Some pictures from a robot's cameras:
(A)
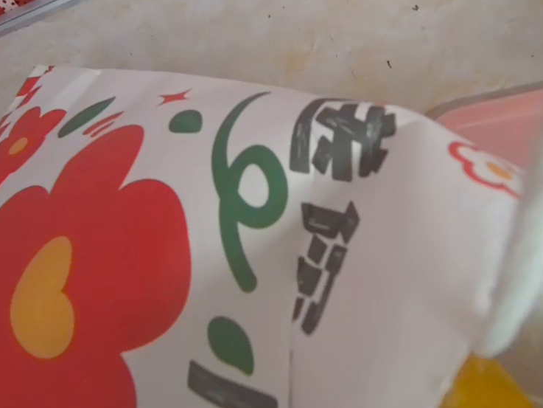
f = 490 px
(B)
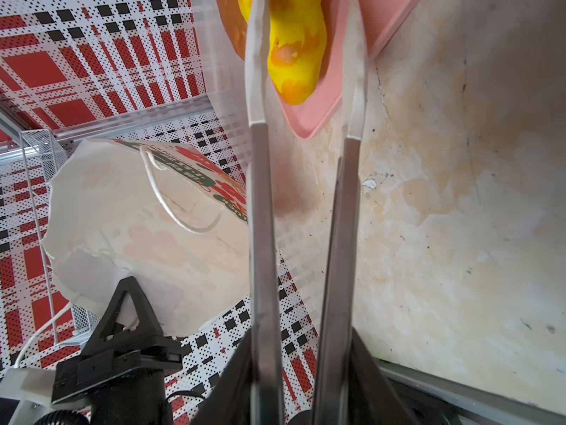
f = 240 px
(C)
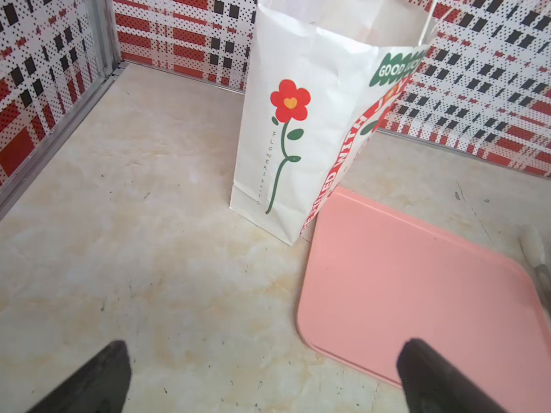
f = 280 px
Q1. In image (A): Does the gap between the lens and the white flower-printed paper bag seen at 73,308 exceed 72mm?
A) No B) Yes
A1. B) Yes

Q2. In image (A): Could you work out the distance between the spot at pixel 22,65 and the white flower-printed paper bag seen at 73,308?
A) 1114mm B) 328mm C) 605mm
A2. B) 328mm

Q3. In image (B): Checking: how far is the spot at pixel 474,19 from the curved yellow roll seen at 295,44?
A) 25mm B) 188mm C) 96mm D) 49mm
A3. C) 96mm

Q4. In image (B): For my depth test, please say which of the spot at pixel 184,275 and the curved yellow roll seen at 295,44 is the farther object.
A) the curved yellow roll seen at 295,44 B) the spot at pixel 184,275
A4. B) the spot at pixel 184,275

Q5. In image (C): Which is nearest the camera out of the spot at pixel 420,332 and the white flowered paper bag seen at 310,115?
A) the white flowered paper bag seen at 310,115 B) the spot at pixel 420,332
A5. A) the white flowered paper bag seen at 310,115

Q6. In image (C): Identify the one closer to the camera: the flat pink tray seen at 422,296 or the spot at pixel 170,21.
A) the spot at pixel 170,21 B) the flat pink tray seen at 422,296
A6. B) the flat pink tray seen at 422,296

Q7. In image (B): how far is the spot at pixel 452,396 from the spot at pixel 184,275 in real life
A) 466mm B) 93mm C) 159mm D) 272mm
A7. D) 272mm

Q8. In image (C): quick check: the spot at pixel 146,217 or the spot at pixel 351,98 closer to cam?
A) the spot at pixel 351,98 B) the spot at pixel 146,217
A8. A) the spot at pixel 351,98

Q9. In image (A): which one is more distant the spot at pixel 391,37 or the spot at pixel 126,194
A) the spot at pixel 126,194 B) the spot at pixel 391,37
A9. B) the spot at pixel 391,37

